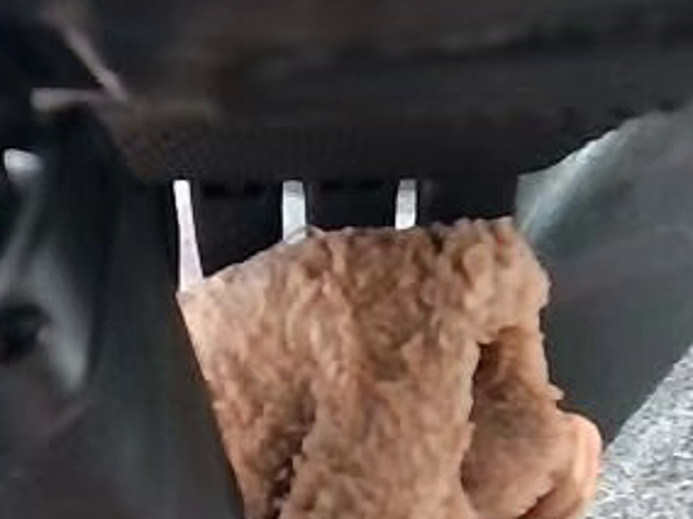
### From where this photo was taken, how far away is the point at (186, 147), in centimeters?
approx. 7.2 cm

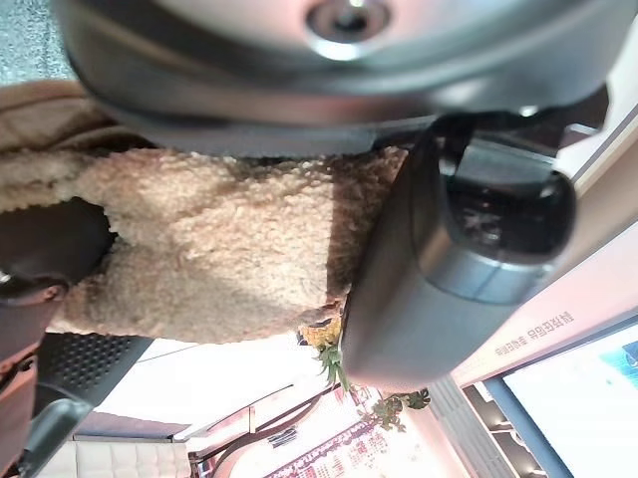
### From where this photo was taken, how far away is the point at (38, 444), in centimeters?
approx. 12.1 cm

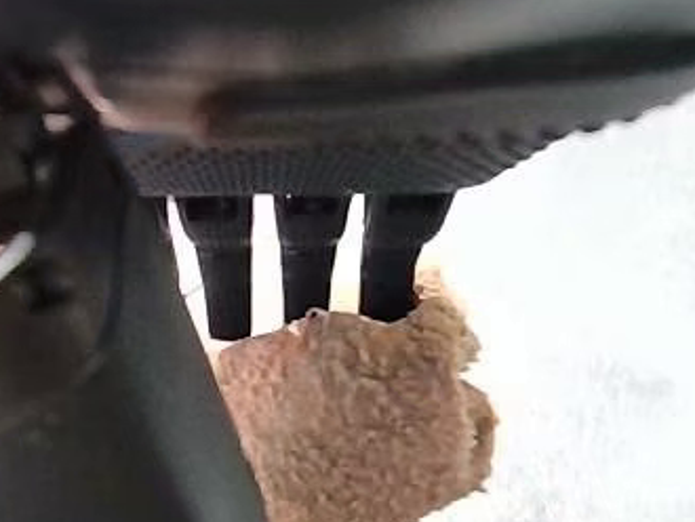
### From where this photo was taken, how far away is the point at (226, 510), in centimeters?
approx. 7.5 cm

